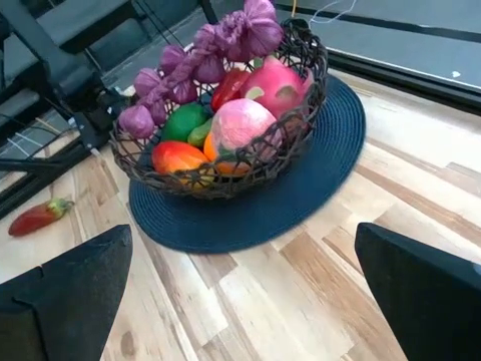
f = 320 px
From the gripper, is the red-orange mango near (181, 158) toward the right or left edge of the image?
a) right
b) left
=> b) left
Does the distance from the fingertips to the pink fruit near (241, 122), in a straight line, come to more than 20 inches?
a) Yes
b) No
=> b) No
